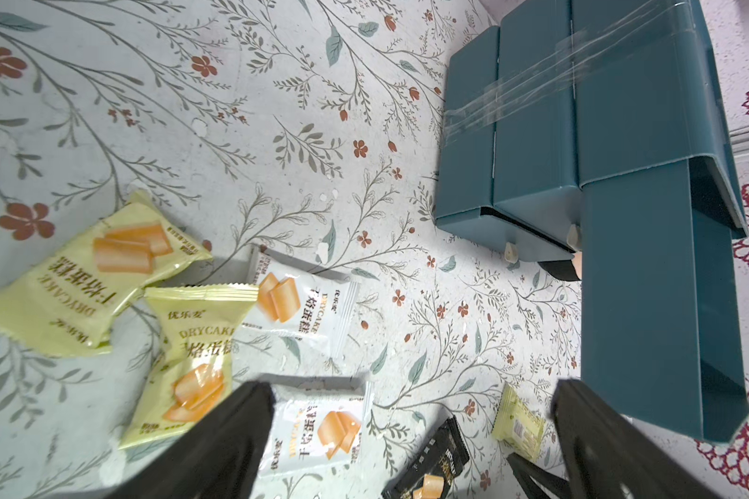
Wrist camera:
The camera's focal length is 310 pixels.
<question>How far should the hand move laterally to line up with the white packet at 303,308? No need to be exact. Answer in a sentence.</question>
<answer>The lateral move that lines the hand up with the white packet at 303,308 is 8 centimetres to the left.</answer>
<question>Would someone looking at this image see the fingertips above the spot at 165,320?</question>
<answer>No.</answer>
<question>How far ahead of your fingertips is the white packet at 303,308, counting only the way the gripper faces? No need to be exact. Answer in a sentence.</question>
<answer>Moving straight along its axis, the tool tip reaches the level of the white packet at 303,308 after 11 centimetres.</answer>
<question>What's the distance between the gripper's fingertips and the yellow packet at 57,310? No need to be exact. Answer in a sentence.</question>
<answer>Distance from the claw tips to the yellow packet at 57,310 is estimated at 17 centimetres.</answer>
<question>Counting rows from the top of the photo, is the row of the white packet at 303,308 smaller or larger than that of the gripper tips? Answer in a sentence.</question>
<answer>The row number is smaller for the white packet at 303,308.</answer>
